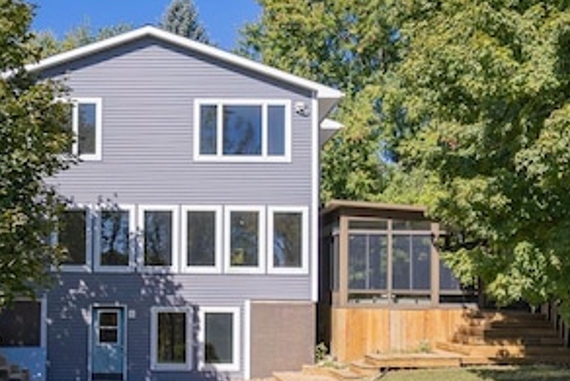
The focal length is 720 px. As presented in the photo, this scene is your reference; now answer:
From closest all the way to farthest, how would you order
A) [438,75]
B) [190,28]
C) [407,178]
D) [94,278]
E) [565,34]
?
1. [565,34]
2. [438,75]
3. [94,278]
4. [407,178]
5. [190,28]

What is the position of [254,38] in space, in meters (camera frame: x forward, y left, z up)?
(29.84, 1.32, 6.05)

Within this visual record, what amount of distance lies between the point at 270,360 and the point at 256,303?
4.30 feet

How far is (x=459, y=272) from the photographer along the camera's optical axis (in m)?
12.5

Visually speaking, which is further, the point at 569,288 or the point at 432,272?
the point at 432,272

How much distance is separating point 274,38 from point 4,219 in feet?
63.9

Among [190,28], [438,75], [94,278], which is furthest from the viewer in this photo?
[190,28]

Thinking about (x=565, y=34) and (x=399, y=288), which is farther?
(x=399, y=288)

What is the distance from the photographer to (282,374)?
15405mm

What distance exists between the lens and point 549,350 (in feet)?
49.7

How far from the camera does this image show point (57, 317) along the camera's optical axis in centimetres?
1566

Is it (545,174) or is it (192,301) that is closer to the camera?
(545,174)

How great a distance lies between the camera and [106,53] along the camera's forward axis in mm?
16670

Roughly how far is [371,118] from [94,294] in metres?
12.8

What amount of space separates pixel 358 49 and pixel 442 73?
16.7m

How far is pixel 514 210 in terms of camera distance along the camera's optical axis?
11.0 meters

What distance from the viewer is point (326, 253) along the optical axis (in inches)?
714

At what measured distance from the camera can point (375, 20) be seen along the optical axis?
88.0ft

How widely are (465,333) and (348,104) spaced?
11949 millimetres

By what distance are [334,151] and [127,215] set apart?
1064 cm

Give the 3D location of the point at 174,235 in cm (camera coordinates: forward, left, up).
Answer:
(1642, 254, -103)

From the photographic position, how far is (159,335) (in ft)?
52.6

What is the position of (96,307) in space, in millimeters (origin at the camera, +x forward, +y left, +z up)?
(15900, 4285, -2660)
